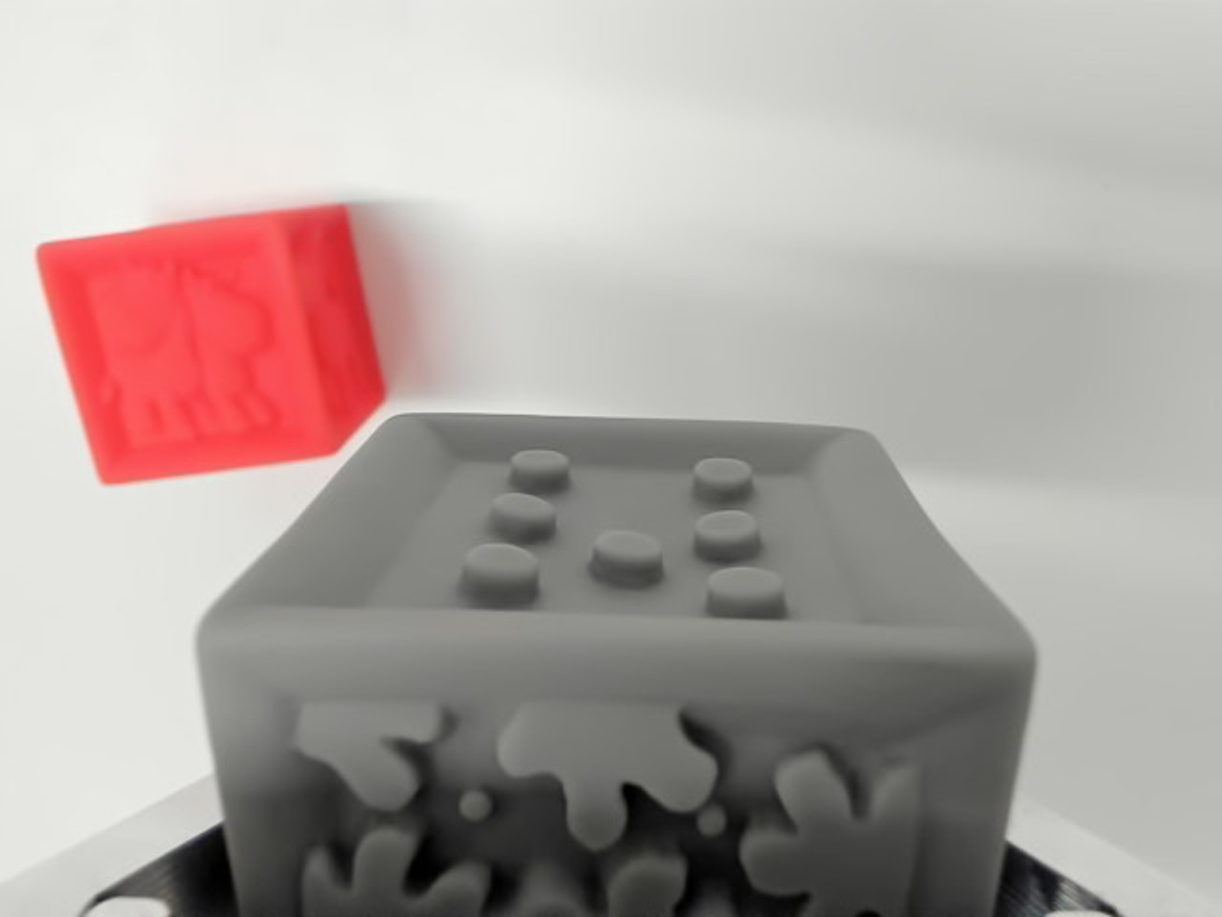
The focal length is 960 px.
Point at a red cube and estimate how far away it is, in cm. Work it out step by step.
Location: (218, 339)
Endpoints: (68, 366), (366, 321)
Span in the image = √((366 − 68)² + (366 − 321)²) = 301 px
Real span ≈ 7.0 cm
Distance from the camera = focal length × real span / span in the image = 960 × 7.0 / 301 = 22.3 cm
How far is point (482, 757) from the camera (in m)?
0.073
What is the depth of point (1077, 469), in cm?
27.5
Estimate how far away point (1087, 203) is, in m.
0.255
